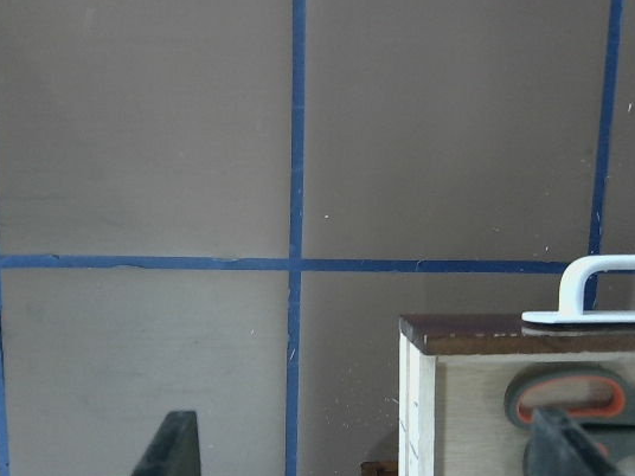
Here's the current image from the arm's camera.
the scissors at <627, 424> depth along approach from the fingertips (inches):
6.2
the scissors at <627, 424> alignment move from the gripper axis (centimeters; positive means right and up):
[+16.3, -7.9]
